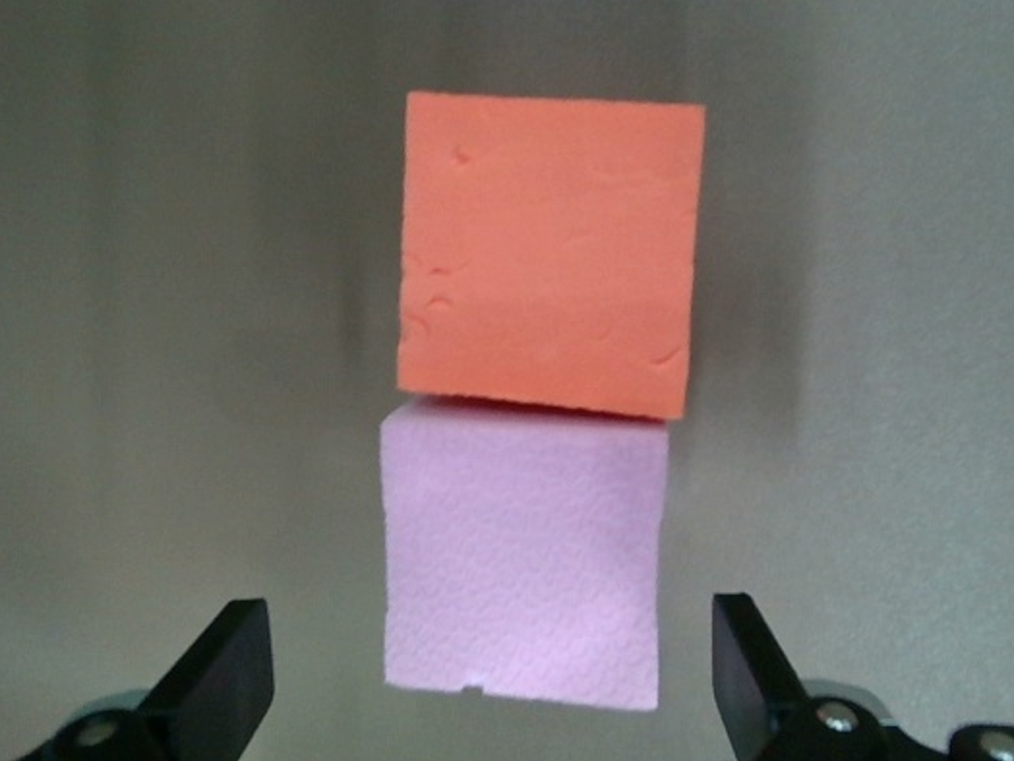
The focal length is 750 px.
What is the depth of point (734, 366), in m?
0.206
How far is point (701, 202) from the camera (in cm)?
20.4
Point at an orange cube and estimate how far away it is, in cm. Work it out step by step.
Location: (548, 208)
Edge pixels: (541, 403), (556, 100)
Size in the image = √((556 - 541)² + (403 - 100)²) = 303 px
Physical size ≈ 6.2 cm
Distance from the camera = focal length · physical size / size in the image = 750 · 6.2 / 303 = 15.3 cm
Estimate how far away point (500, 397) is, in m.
0.159
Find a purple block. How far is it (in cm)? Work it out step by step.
Location: (523, 512)
Edge pixels: (514, 695), (525, 408)
Size in the image = √((525 - 514)² + (695 - 408)²) = 287 px
Physical size ≈ 6.1 cm
Distance from the camera = focal length · physical size / size in the image = 750 · 6.1 / 287 = 15.9 cm
